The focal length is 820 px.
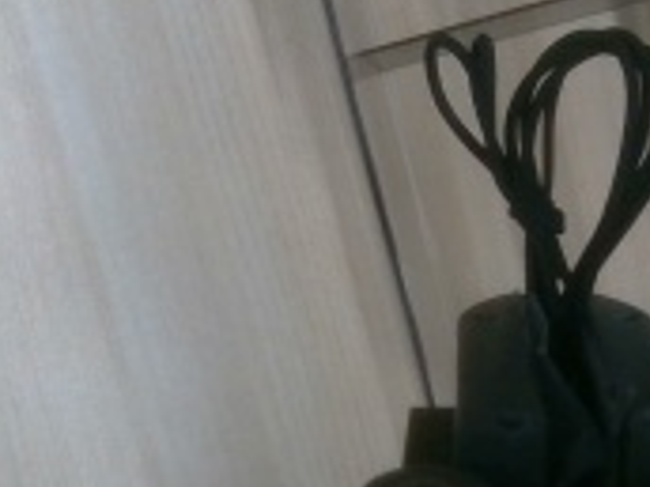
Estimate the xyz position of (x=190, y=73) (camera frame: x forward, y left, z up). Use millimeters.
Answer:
(185, 27, 36)

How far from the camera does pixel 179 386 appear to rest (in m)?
0.19

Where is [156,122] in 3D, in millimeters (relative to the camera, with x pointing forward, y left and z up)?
(187, 35, 25)

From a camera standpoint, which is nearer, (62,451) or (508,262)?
(508,262)

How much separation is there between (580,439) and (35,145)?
148 mm

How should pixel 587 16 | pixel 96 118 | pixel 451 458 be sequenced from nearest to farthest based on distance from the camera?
pixel 451 458 → pixel 587 16 → pixel 96 118

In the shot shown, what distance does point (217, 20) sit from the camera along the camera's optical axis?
0.600 ft

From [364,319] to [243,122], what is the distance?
0.05 meters

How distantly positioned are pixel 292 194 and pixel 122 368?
0.181ft

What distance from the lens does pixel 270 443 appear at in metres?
0.19

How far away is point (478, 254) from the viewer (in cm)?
17.7

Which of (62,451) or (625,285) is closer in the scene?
(625,285)

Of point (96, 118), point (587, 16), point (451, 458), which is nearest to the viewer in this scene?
point (451, 458)

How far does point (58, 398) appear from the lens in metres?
0.20

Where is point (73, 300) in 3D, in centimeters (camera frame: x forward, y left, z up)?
(19.4, 5.4, -1.3)

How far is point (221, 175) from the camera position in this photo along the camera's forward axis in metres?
0.19

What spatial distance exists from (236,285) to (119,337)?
0.096 ft

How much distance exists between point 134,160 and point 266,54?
0.120 ft

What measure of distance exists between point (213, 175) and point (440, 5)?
0.198 feet

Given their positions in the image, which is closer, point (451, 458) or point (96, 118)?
point (451, 458)

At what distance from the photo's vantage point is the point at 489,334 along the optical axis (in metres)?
0.09

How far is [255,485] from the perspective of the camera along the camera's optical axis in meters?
0.19

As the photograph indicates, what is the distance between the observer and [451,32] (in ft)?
0.57
